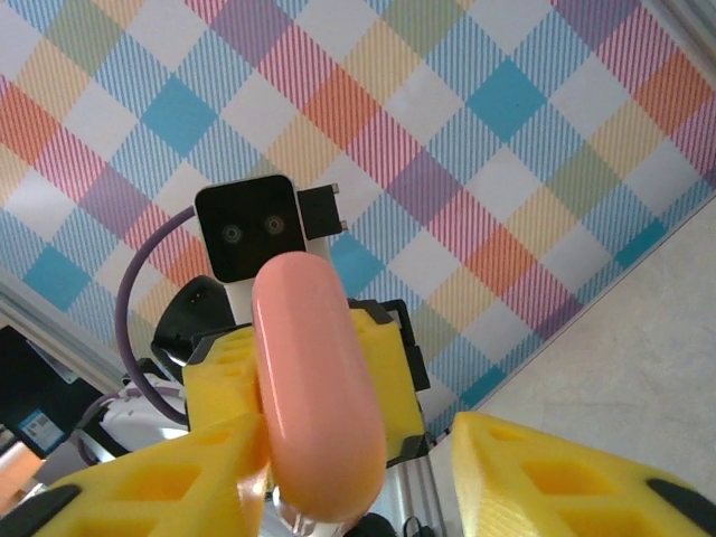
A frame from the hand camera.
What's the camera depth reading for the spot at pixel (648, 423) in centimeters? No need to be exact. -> around 45 centimeters
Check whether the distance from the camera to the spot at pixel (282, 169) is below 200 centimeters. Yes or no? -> yes
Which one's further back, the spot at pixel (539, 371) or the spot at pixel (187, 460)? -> the spot at pixel (539, 371)
